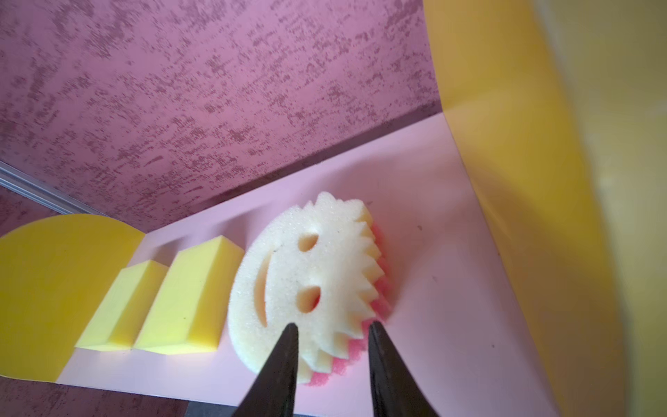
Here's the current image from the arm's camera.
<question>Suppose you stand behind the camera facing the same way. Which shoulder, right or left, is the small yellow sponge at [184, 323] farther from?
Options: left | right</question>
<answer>right</answer>
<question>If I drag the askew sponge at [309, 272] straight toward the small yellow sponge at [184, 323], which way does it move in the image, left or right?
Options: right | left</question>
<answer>left</answer>
